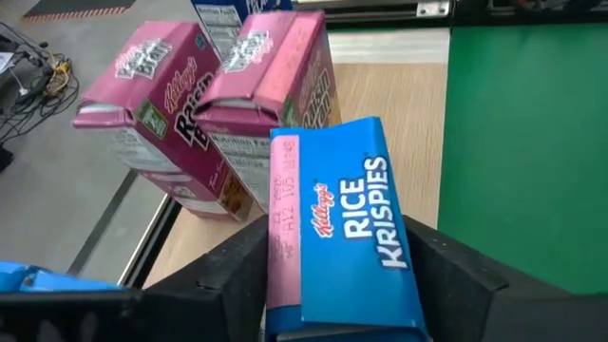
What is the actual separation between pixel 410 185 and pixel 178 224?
18.1 centimetres

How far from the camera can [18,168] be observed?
6.351ft

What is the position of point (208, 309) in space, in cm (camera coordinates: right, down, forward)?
(-1.8, 2.4, 5.5)

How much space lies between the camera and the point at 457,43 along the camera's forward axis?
0.492 m

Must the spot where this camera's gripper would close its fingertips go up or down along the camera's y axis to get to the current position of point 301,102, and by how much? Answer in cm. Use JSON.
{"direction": "up", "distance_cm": 5.1}

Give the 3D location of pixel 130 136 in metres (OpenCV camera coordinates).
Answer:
(-0.083, -0.018, 0.144)

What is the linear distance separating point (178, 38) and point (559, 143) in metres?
0.425

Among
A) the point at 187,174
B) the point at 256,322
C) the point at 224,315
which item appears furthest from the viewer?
the point at 187,174

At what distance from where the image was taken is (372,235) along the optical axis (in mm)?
80

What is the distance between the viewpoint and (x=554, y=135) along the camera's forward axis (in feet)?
1.224

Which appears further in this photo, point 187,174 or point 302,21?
point 187,174

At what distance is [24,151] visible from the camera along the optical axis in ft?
6.618

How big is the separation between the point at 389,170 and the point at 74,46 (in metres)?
3.425

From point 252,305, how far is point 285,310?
0.46 inches

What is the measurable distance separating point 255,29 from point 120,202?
5.729 ft

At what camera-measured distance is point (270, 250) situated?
0.085 metres

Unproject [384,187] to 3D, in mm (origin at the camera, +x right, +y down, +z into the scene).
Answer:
(22, 4, 87)

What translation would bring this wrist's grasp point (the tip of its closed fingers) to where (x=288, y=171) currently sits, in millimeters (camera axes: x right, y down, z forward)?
(-16, -20, -14)

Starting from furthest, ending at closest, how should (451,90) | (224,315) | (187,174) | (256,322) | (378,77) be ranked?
(451,90), (378,77), (187,174), (256,322), (224,315)

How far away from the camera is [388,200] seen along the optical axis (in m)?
0.085

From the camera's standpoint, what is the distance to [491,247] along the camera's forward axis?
12.69 inches

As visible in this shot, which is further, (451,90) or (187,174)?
(451,90)

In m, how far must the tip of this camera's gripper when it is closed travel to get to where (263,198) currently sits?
0.074

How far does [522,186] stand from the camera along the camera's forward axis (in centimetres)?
34.9

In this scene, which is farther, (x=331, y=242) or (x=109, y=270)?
(x=109, y=270)

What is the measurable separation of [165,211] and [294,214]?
0.392 meters

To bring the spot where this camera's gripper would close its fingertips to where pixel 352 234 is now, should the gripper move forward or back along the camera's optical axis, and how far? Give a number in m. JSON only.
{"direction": "back", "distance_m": 0.028}
